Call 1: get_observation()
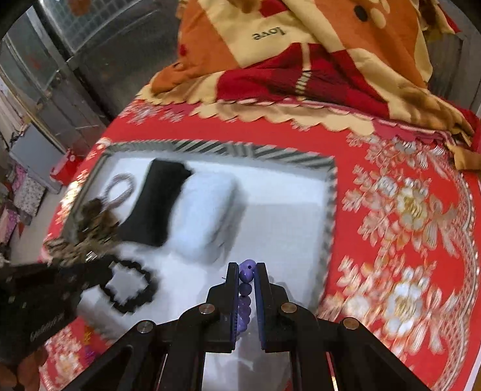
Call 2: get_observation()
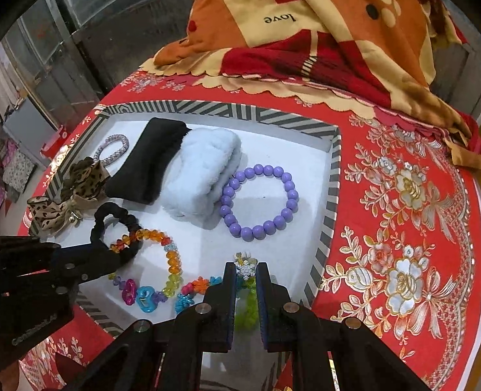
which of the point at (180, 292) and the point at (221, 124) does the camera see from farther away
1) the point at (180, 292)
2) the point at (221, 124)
2)
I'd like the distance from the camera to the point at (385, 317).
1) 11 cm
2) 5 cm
1)
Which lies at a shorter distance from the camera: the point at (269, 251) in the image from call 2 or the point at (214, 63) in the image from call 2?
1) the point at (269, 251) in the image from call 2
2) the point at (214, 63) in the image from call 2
1)
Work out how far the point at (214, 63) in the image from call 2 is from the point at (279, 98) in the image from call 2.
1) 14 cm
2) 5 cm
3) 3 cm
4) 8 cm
1)
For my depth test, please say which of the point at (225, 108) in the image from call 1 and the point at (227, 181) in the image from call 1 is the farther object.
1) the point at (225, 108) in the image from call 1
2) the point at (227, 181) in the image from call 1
1)
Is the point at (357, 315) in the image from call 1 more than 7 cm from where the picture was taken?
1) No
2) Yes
2)
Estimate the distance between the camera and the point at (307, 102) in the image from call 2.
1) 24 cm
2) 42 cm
1)
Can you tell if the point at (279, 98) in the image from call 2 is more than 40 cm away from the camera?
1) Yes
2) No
2)
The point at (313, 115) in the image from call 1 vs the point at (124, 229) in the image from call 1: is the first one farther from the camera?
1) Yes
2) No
1)
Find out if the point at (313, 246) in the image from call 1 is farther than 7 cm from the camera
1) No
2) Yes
2)
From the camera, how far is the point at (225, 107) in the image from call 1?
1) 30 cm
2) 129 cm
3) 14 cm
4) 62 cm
1)
